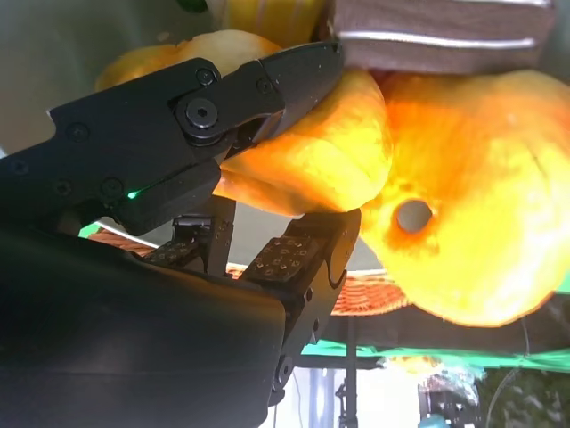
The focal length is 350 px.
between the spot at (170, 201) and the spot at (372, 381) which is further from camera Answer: spot at (372, 381)
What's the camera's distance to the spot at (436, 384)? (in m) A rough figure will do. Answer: 0.87
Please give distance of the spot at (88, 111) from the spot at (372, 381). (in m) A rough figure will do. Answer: 1.81
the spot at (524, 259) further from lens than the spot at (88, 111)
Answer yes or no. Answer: Yes
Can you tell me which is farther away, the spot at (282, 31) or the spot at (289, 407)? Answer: spot at (289, 407)
